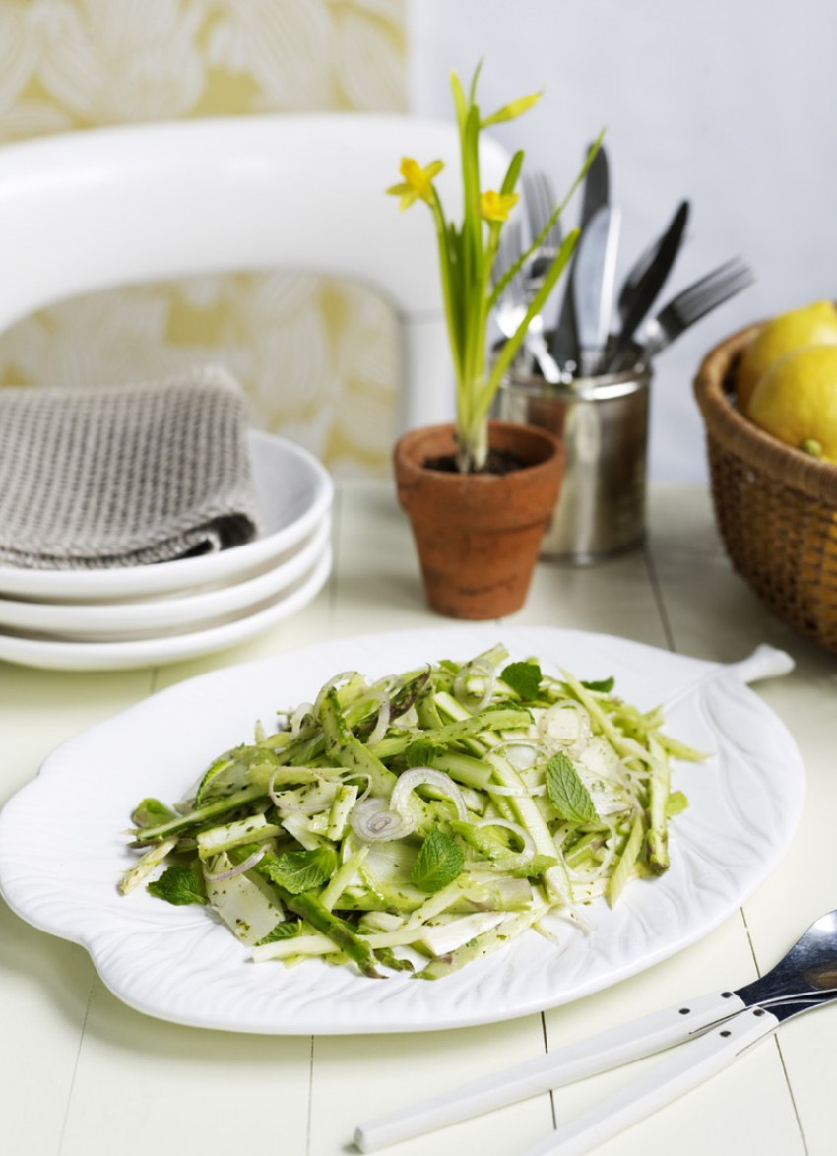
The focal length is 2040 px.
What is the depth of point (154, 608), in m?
1.013
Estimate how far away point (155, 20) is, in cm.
146.9
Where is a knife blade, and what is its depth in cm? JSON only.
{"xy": [568, 309], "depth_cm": 116.5}
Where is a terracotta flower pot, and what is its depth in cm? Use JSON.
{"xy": [479, 517], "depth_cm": 109.0}
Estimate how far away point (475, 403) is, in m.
1.100
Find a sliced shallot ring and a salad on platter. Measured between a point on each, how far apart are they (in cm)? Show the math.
Sliced shallot ring: at (430, 781), depth ≈ 88.6 cm
Salad on platter: at (420, 815), depth ≈ 87.6 cm
Offset in the image plane ≈ 1.4 cm
Depth offset = 88.6 − 87.6 = 1.0 cm
Straight-line distance = √(offset in the image plane² + depth offset²) = √(1.4² + 1.0²) = 1.7 cm
